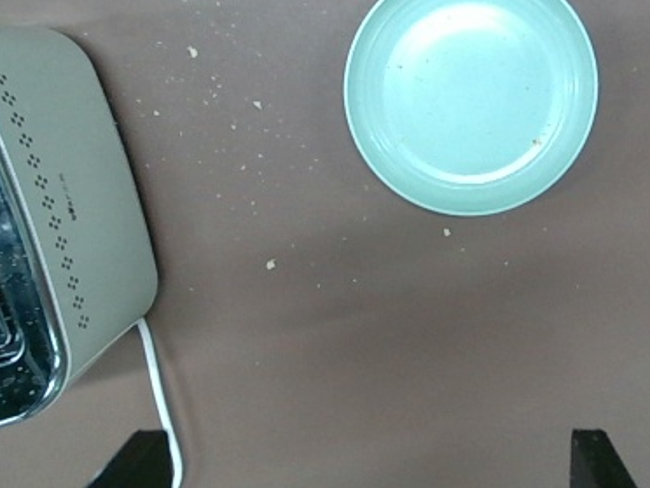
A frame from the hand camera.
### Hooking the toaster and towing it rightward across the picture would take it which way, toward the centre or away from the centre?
Toward the centre

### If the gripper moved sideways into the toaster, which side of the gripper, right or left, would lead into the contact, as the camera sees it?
Left

